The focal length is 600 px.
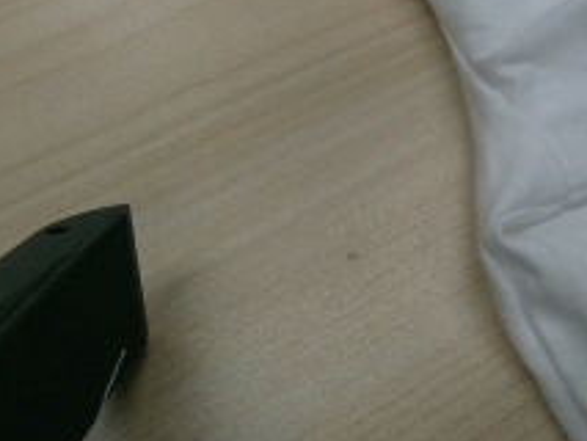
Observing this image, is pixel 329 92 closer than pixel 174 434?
No

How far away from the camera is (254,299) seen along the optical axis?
10.0 centimetres

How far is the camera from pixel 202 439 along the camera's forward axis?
92mm

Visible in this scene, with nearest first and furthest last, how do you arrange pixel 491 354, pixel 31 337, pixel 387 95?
pixel 31 337 → pixel 491 354 → pixel 387 95

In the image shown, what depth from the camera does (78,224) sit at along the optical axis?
3.22 inches

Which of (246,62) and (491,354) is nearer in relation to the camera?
(491,354)

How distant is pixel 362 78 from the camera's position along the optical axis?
0.116 m

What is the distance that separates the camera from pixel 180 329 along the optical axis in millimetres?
100

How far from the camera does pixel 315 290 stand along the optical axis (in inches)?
3.91

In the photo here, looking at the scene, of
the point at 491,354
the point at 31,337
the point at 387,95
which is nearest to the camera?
the point at 31,337

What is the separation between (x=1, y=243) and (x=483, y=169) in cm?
8.3

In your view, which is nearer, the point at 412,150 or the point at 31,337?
the point at 31,337

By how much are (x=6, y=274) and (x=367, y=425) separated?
0.171 feet

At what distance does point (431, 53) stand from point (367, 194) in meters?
0.034

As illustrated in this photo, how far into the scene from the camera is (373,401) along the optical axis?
3.58 inches

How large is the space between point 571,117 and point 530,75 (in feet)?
0.033

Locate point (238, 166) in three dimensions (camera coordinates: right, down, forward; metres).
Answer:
(-0.010, -0.010, 0.111)

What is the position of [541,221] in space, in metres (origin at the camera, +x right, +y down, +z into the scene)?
(0.039, 0.000, 0.090)

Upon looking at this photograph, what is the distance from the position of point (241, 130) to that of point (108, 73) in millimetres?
31

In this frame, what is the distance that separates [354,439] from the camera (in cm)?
8.9

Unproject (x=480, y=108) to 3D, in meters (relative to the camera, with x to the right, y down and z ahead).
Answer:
(0.033, -0.020, 0.102)

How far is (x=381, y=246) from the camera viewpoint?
10.1 centimetres

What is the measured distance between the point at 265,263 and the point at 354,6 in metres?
0.059
